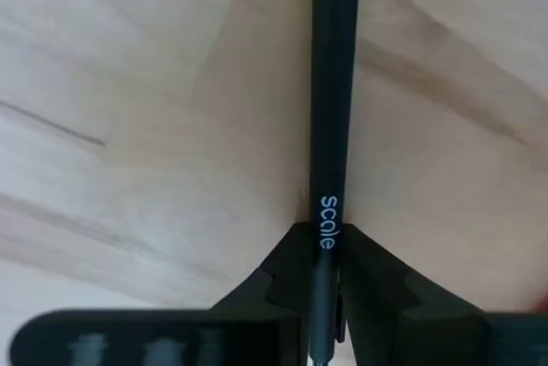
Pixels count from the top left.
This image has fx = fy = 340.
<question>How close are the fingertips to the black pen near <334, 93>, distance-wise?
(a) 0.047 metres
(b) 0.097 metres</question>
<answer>a</answer>
